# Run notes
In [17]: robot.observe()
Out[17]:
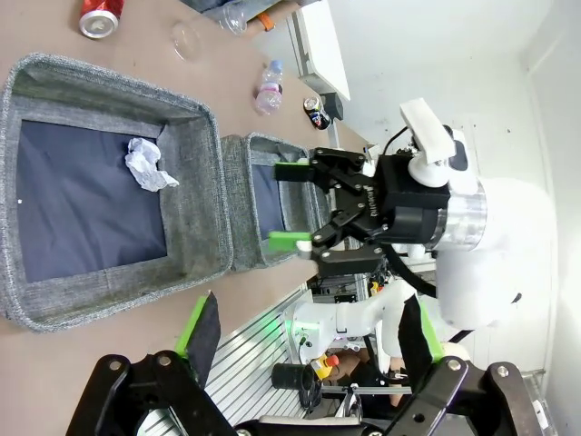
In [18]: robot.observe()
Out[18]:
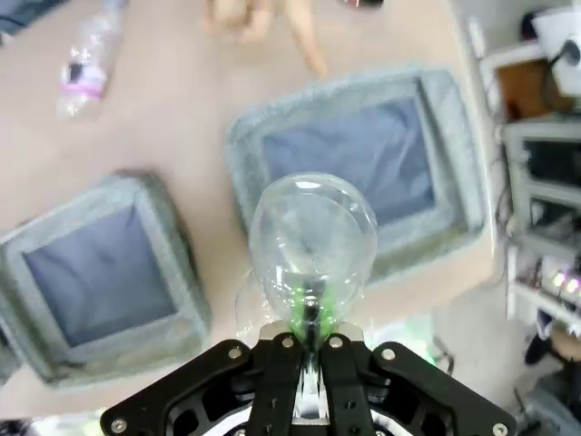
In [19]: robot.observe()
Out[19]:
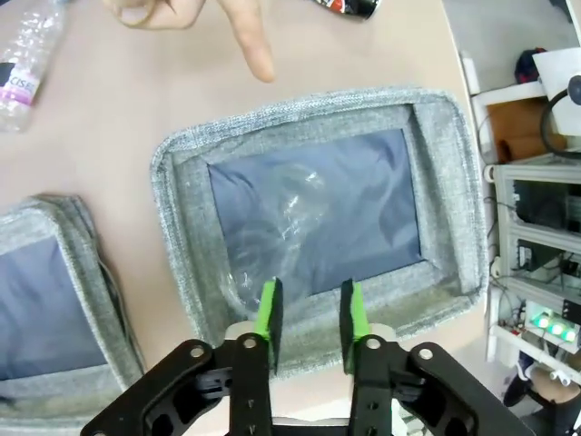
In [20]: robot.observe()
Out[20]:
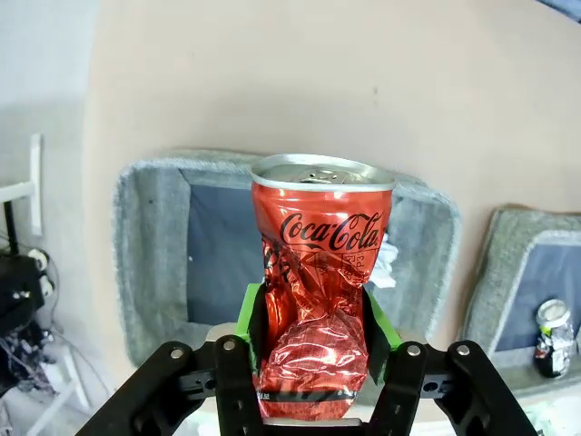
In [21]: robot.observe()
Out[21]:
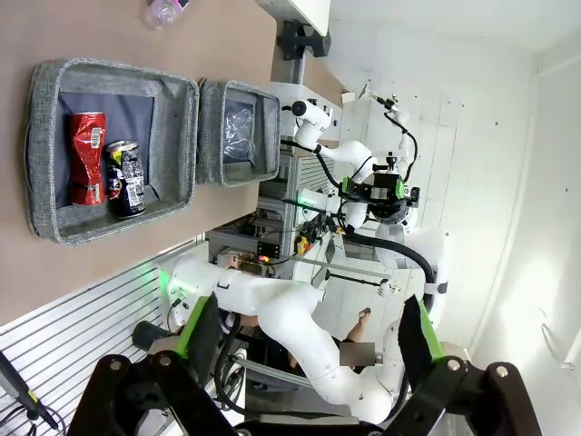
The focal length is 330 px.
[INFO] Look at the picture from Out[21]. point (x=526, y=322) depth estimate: 90 inches.
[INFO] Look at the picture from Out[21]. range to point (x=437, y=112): 123 inches.
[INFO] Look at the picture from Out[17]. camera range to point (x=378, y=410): 86 inches.
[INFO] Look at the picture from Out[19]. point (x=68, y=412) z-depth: 10 inches.
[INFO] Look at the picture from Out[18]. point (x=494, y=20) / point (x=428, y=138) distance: 62 inches.
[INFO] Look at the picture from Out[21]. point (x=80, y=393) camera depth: 23 inches.
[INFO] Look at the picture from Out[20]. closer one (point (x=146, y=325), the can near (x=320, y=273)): The can near (x=320, y=273).
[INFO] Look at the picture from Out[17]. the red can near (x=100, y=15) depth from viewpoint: 11 inches.
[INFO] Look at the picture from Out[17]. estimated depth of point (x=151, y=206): 16 inches.
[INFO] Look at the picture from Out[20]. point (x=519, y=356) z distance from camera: 14 inches.
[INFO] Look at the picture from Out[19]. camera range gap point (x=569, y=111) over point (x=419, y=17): 17 inches.
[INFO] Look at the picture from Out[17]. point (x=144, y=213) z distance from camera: 15 inches.
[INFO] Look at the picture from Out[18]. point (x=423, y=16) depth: 15 inches.
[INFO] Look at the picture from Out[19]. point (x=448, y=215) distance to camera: 12 inches.
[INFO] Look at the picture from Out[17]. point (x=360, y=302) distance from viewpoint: 40 inches.
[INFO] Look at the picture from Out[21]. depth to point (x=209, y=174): 25 inches.
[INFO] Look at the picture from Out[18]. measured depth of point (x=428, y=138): 16 inches.
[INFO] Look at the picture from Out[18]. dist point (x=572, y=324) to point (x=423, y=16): 60 inches.
